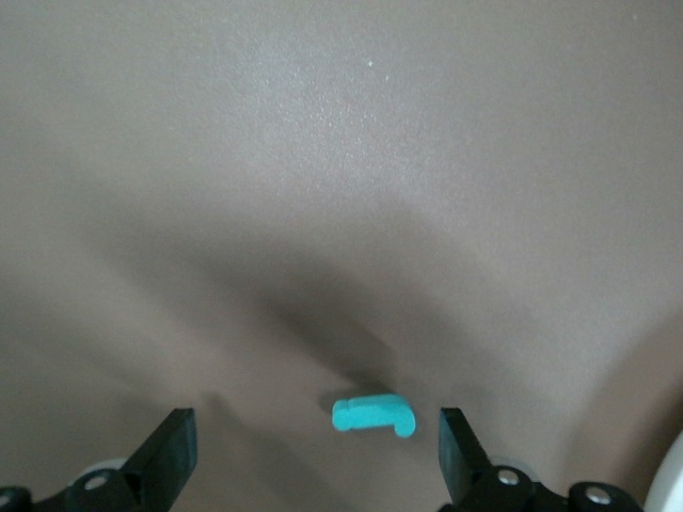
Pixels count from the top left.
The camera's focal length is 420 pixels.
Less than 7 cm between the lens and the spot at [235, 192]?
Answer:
no
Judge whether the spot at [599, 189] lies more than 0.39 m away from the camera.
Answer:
no
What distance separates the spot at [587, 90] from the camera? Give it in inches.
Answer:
around 6.1 in
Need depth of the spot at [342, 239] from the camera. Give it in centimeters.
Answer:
around 16.2 cm
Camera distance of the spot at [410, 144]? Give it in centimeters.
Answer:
around 15.8 cm
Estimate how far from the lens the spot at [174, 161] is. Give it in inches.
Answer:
around 6.2 in
